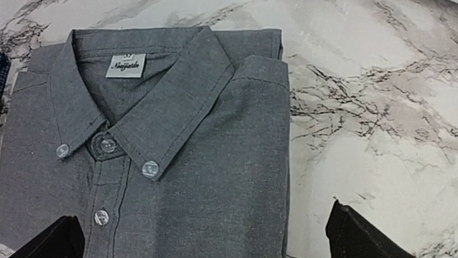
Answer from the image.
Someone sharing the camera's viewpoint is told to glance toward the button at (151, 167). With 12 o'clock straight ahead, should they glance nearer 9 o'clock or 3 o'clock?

9 o'clock

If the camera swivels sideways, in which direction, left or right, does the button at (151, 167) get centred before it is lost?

left

